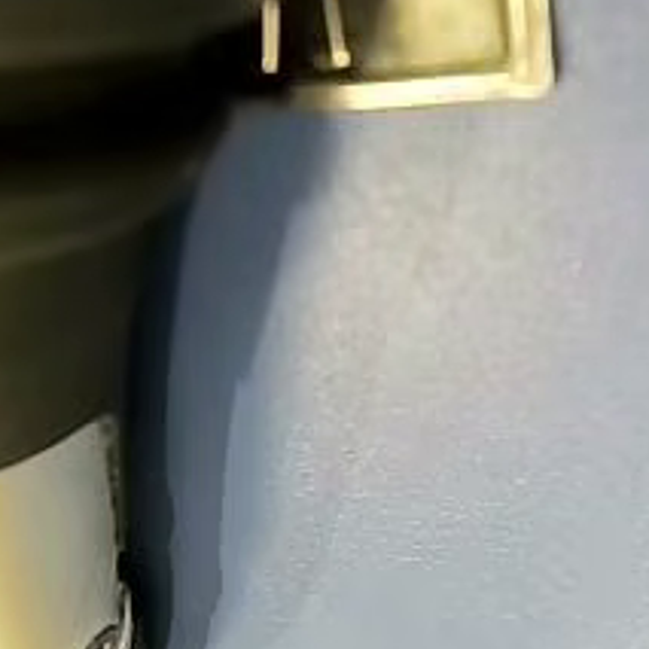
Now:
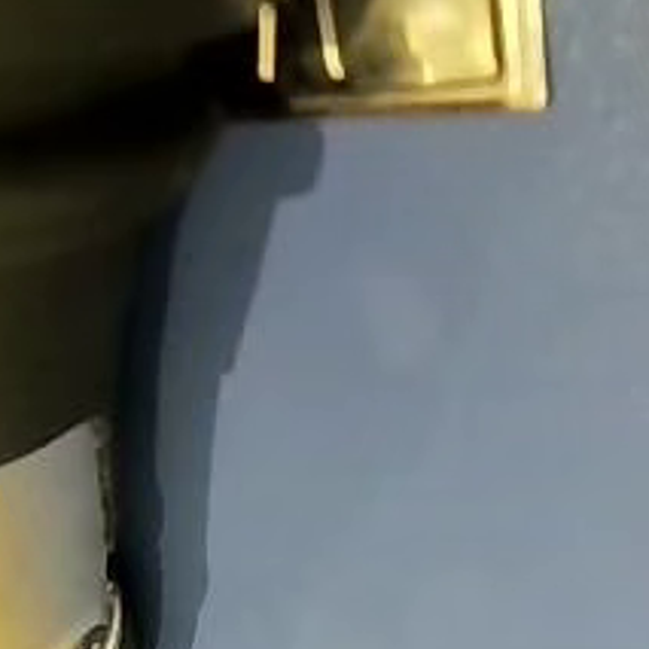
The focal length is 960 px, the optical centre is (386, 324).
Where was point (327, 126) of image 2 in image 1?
moved
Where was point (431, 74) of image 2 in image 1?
moved
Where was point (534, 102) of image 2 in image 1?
moved
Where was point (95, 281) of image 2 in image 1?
on the gripper
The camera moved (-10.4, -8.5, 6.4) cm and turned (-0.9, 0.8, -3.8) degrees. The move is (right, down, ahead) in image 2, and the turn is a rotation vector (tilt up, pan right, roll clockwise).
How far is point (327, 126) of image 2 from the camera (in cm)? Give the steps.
Same point in image 1: it moved, so can't triangulate
Depth by eye ≈ 9.7 cm
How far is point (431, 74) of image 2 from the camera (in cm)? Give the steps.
Same point in image 1: it moved, so can't triangulate
Depth by eye ≈ 9.0 cm
